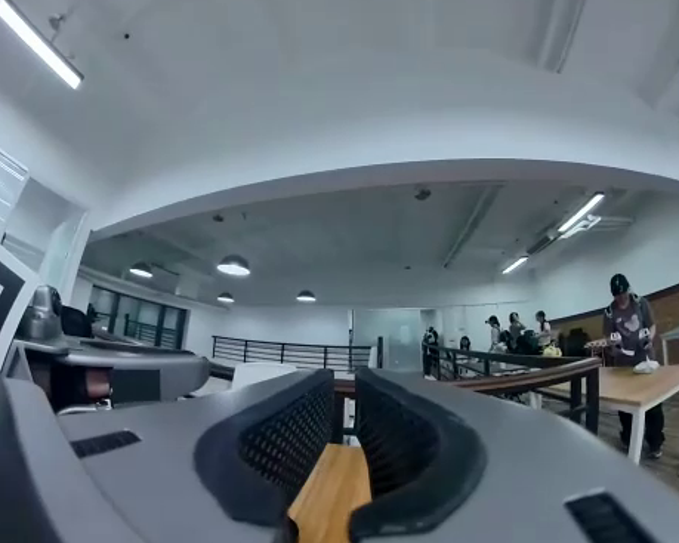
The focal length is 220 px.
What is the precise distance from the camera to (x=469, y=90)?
4.223ft

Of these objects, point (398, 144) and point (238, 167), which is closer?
point (398, 144)

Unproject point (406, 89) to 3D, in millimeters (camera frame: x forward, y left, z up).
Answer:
(1424, -523, 1448)

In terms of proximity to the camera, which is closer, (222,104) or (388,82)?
(388,82)

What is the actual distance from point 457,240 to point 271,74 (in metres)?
4.605

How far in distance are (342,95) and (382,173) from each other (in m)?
0.956

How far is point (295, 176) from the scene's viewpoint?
52.33 inches

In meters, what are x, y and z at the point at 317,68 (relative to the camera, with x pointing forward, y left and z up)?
(1.726, 0.237, 1.994)

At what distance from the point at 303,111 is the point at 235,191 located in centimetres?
88.6

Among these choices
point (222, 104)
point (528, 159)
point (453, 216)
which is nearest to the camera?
point (528, 159)

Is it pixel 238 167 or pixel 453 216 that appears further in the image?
pixel 453 216

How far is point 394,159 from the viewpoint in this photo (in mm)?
1194

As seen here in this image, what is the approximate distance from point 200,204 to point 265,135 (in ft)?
2.543

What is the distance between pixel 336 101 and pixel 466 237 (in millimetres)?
4006

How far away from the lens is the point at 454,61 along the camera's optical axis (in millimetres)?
1396

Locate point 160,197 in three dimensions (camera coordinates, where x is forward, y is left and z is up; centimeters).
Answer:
(171.3, 167.6, 66.8)

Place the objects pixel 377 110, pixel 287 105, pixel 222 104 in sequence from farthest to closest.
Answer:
pixel 222 104, pixel 287 105, pixel 377 110

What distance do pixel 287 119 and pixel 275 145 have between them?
1.129ft

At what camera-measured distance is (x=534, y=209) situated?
10.698 feet

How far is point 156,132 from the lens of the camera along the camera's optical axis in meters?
2.323

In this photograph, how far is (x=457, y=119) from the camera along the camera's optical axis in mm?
1216

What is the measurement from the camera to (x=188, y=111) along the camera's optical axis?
214.3 cm

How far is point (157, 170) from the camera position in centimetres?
198.4
